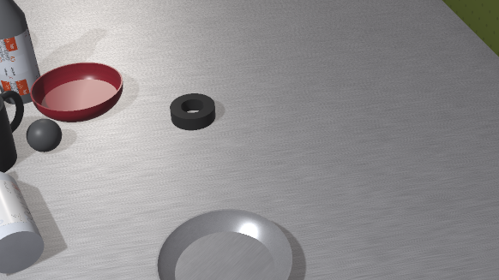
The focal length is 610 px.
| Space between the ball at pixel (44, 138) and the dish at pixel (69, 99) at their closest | 0.020 meters |
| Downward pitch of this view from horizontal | 38° |
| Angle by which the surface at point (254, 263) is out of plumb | 90° |
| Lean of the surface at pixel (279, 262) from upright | 46° |
